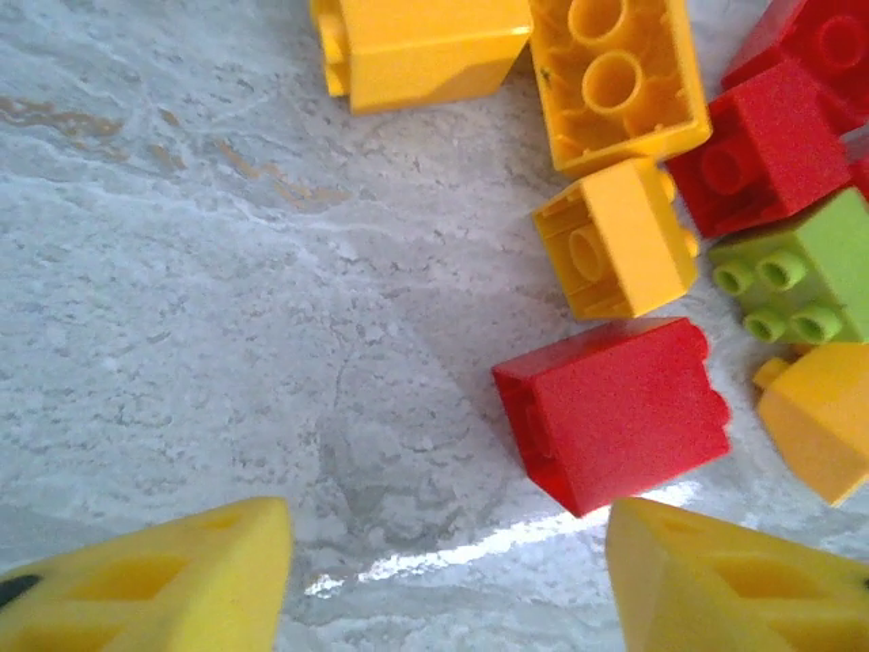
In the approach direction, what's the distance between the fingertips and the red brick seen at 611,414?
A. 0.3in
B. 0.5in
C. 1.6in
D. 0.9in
D
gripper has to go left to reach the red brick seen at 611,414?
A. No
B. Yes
A
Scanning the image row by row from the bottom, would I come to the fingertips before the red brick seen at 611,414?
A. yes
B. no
A
